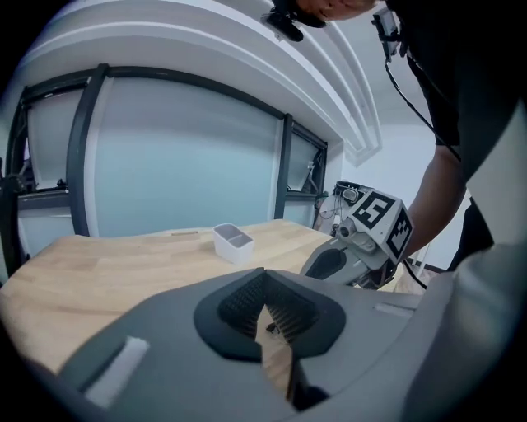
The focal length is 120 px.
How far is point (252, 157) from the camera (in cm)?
113.0
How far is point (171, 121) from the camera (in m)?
0.658
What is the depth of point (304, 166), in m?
1.814
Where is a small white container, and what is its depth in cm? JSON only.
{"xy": [236, 250], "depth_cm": 34.9}
